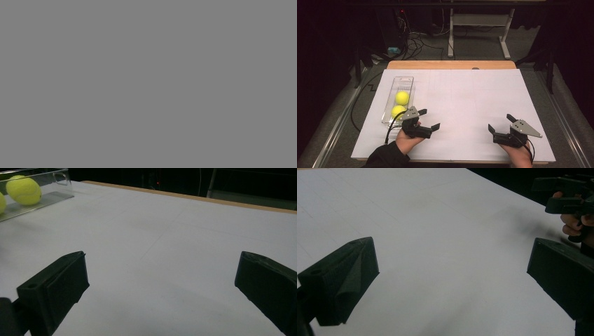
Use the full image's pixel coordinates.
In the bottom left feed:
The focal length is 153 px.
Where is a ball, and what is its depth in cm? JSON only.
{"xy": [23, 190], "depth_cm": 33.2}
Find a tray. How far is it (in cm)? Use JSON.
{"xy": [45, 200], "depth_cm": 37.7}
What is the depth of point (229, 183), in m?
1.336
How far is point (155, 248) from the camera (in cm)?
23.7
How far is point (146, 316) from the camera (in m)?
0.148
